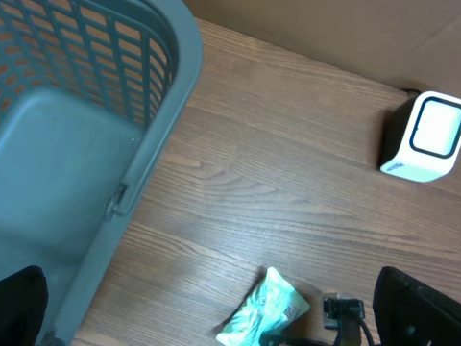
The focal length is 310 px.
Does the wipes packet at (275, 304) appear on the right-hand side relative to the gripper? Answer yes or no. Yes
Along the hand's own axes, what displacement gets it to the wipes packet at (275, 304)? Right: 3.9 inches; down: 11.1 inches; forward: 9.5 inches
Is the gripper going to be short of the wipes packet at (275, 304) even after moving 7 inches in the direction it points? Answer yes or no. Yes
